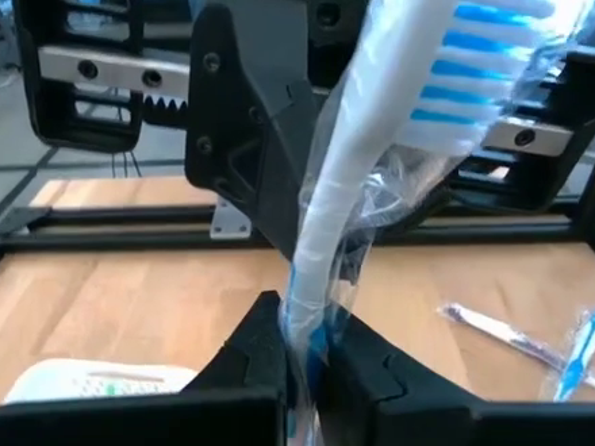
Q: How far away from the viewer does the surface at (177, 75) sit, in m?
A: 0.135 meters
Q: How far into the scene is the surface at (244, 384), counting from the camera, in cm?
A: 6.2 centimeters
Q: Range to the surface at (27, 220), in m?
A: 0.551 meters
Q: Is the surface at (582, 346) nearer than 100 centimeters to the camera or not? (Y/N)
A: Y
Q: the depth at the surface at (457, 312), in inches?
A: 17.4 inches
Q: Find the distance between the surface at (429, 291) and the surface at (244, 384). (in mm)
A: 435 millimeters
